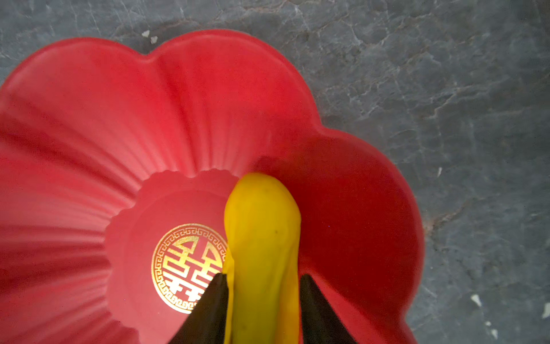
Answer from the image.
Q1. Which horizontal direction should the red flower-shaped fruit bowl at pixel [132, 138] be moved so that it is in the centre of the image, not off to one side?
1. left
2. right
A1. 2.

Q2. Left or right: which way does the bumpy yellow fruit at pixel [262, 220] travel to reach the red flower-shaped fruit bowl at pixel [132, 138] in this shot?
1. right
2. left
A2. 2.

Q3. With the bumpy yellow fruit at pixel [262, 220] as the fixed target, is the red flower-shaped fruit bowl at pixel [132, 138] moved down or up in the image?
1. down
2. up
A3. 1.

